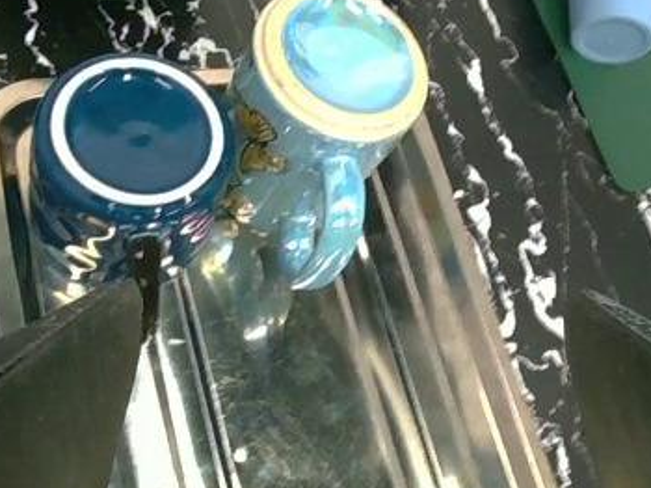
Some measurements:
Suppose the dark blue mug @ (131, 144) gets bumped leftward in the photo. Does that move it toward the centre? no
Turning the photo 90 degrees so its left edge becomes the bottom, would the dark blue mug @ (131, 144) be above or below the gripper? below
